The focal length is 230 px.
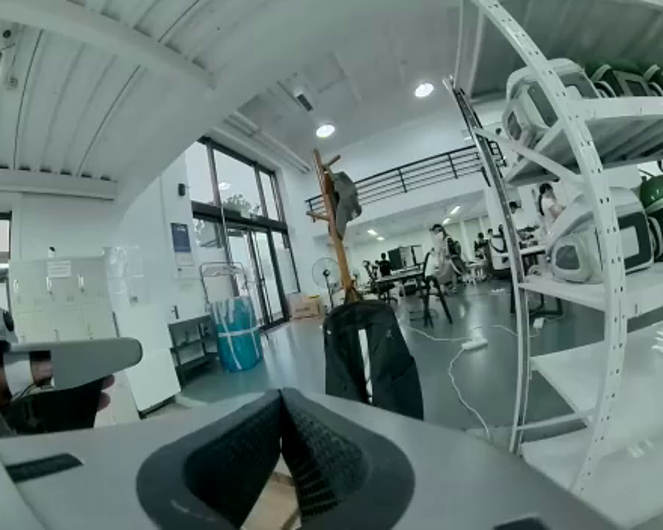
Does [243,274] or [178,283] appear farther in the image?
[243,274]

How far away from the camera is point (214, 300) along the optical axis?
3.364 m

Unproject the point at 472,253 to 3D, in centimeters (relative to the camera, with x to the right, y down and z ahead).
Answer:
(365.2, -31.6, 569.1)

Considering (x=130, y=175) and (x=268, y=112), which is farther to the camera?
(x=268, y=112)

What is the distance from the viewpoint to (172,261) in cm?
264.1

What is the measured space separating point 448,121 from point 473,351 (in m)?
6.228

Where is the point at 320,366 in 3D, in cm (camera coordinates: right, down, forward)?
(-9.5, 110.8, 236.0)

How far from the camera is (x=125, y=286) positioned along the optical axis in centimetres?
170.9

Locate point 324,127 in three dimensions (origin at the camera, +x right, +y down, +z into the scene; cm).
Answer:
(-6.0, -370.3, 571.3)

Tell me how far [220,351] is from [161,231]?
1862 mm

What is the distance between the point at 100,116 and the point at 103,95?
0.839 feet

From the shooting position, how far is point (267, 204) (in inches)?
230.26

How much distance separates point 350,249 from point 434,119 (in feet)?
14.516

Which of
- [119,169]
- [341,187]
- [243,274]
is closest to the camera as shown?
[341,187]

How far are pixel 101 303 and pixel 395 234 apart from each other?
6900 mm

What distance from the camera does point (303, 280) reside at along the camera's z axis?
6.389 metres

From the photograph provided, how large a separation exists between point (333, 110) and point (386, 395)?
6.336 metres

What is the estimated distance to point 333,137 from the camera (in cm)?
623.8

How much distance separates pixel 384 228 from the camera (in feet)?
22.519

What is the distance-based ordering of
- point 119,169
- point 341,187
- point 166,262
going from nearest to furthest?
1. point 341,187
2. point 119,169
3. point 166,262

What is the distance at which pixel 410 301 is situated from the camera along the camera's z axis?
160.03 inches

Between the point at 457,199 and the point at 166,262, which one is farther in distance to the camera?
the point at 457,199

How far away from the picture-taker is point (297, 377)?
2.156 meters
